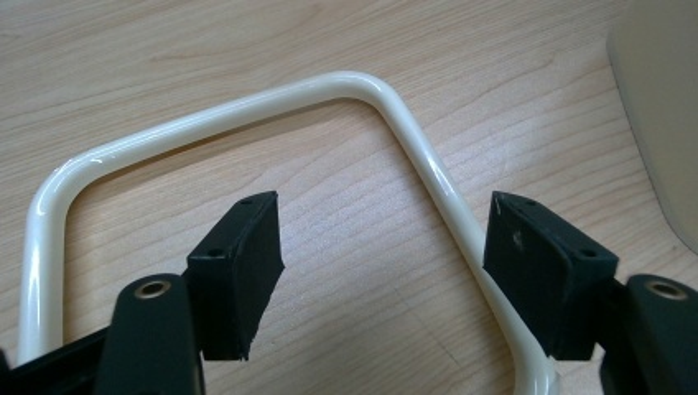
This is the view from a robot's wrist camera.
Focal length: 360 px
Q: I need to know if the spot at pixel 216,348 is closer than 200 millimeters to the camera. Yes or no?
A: yes
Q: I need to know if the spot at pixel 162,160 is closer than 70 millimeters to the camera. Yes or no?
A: no
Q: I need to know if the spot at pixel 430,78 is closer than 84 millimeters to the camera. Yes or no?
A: no
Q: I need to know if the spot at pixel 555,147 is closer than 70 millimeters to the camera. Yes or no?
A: no
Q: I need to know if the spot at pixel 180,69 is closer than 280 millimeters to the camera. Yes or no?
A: yes
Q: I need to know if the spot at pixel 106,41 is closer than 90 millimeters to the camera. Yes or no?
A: no
